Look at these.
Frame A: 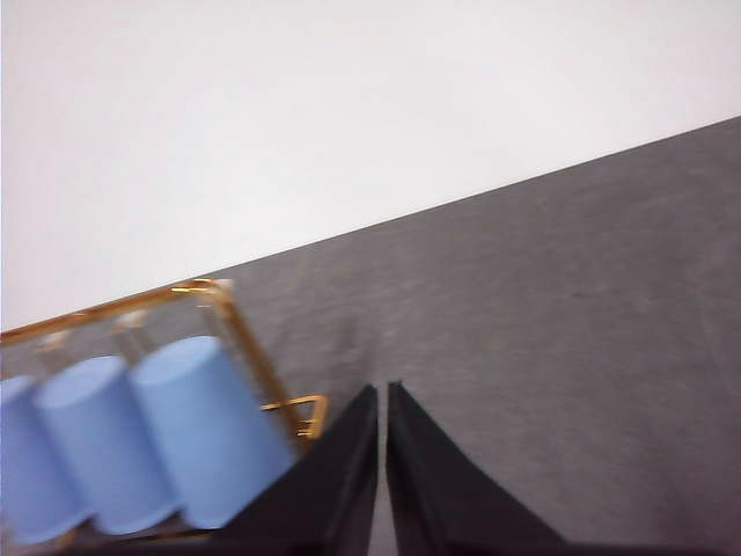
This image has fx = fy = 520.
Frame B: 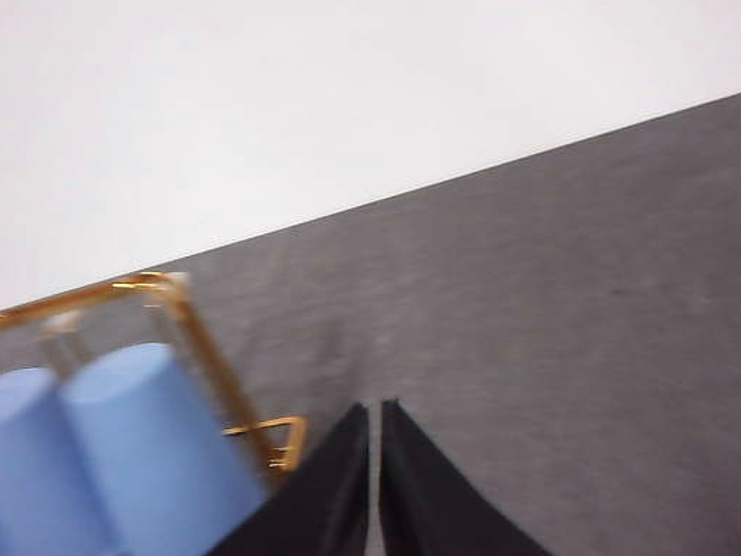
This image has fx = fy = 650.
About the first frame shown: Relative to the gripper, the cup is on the left.
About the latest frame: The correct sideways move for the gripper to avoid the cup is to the right.
